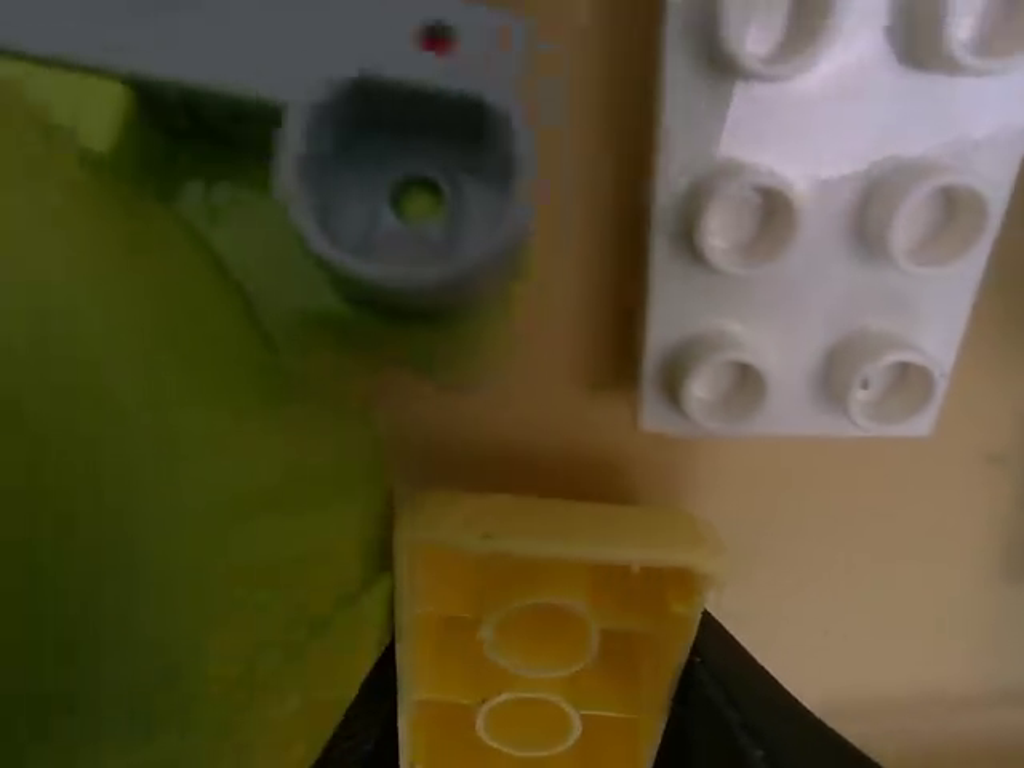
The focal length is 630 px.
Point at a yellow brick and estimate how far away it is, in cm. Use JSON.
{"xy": [540, 639], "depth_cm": 6.7}
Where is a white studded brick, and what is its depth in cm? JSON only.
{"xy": [816, 240], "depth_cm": 5.8}
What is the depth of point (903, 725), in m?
0.106
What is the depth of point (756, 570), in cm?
9.2
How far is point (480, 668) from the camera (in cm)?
6.9
